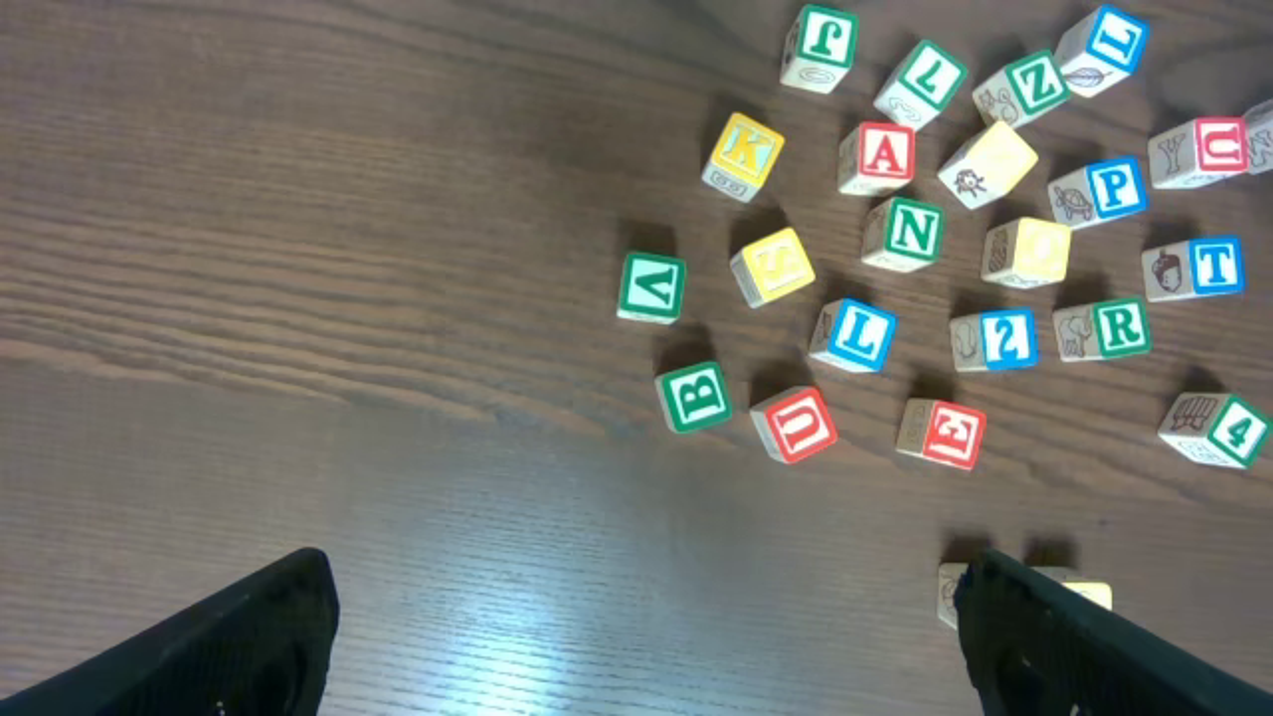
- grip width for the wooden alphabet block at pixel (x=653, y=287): 1.2in.
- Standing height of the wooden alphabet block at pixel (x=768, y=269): 1.2in.
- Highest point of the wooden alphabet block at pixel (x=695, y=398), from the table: 1.2in.
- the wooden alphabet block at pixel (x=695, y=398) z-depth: 12.6in.
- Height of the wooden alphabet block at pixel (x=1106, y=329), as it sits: 1.2in.
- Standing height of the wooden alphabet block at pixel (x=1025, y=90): 1.2in.
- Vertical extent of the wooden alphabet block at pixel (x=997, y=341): 1.2in.
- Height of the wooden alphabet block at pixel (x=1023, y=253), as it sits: 1.2in.
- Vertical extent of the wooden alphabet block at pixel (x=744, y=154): 1.2in.
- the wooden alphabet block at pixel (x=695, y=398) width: 1.3in.
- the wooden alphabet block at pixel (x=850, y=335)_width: 1.4in.
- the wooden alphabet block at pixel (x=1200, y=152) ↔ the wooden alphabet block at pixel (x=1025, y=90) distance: 4.1in.
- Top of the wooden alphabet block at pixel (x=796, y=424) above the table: 1.2in.
